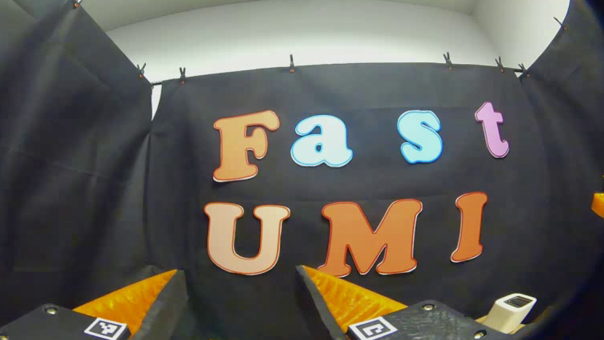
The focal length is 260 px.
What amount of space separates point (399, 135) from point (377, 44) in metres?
1.236

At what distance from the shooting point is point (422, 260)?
82.0 centimetres

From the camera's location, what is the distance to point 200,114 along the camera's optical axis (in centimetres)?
107.2

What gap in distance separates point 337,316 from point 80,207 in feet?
2.749

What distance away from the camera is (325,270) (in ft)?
2.798

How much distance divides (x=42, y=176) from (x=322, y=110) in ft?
3.365

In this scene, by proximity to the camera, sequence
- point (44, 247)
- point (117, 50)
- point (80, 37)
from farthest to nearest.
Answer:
point (117, 50) > point (80, 37) > point (44, 247)

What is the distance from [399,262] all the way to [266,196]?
0.580 meters

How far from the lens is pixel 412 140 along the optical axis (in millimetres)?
951

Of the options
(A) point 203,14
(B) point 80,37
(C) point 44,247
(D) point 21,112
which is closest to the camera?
(D) point 21,112

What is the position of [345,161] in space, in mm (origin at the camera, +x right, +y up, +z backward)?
(163, 33, -953)

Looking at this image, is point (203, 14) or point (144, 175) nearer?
point (144, 175)

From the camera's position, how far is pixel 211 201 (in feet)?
3.145

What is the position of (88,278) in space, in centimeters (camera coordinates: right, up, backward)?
(-63.9, -43.6, -53.6)

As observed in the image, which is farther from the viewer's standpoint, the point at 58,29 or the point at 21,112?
the point at 58,29

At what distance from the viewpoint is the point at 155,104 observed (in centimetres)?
113.7

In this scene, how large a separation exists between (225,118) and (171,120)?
0.934 feet

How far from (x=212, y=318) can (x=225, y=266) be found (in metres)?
0.282

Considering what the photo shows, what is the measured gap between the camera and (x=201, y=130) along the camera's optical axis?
1.044m

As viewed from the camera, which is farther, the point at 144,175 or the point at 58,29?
the point at 144,175

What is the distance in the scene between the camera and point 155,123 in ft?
3.537

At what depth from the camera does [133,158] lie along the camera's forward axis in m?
0.928

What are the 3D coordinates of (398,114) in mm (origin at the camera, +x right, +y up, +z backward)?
(412, 243, -990)
